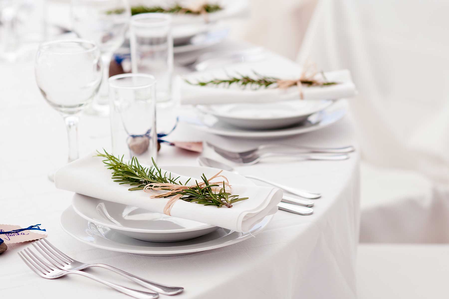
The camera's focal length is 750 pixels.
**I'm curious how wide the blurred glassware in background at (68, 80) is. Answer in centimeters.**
Somewhere near 8.7 centimeters.

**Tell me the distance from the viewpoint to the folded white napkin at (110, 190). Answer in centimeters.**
I'd estimate 89.9 centimeters.

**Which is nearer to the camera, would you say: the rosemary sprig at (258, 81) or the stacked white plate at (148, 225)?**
The nearer one is the stacked white plate.

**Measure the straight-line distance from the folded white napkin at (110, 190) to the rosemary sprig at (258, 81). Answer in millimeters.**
They're about 440 millimeters apart.

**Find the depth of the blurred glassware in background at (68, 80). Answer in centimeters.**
The depth is 102.2 centimeters.

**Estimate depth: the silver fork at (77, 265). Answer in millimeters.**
The camera is 847 millimeters from the silver fork at (77, 265).

